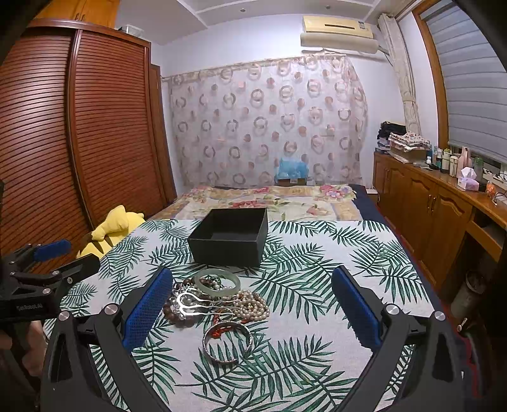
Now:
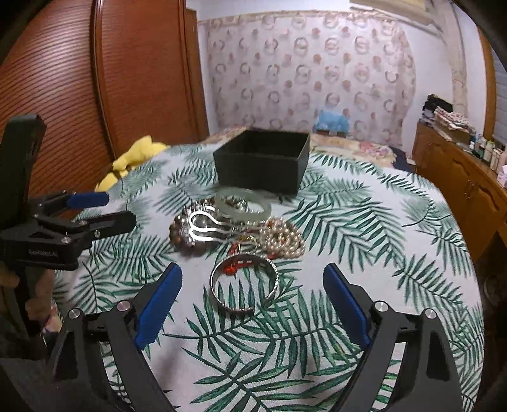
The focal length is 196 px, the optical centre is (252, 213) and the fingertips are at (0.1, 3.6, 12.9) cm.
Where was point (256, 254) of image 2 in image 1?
[233, 321]
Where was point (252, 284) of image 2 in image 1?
[233, 342]
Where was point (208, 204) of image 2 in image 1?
[190, 285]
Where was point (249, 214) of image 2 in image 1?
[223, 291]
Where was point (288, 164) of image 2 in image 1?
[249, 244]
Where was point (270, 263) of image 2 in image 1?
[244, 326]
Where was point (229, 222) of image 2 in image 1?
[209, 299]
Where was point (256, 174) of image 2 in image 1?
[224, 254]
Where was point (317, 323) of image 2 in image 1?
[285, 362]
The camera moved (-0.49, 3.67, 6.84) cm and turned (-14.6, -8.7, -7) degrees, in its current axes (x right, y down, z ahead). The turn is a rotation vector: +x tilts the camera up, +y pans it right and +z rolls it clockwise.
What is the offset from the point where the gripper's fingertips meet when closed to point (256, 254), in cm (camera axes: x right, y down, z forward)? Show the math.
Same point in image 1: (233, 321)
Lens distortion: too large to triangulate
Estimated depth ≈ 18.6 cm
Right of the camera = (x - centre x) * depth / focal length = (256 - 252) * 18.6 / 196 = 0.4 cm
Down from the camera = (y - centre y) * depth / focal length = (254 - 213) * 18.6 / 196 = 3.9 cm
Offset = (right, down, depth) - fingertips = (0.4, 3.9, 18.6) - (0.1, 3.6, 12.9) = (0.3, 0.3, 5.7) cm
Would closing now pinch that exact spot? no
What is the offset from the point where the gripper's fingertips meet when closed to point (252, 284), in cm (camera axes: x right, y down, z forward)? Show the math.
Same point in image 1: (233, 342)
Lens distortion: too large to triangulate
Estimated depth ≈ 17.2 cm
Right of the camera ≈ 0.0 cm
Down from the camera ≈ 6.5 cm
Offset = (right, down, depth) - fingertips = (0.0, 6.5, 17.2) - (0.1, 3.6, 12.9) = (-0.1, 2.9, 4.3) cm
Would closing now pinch that exact spot? no
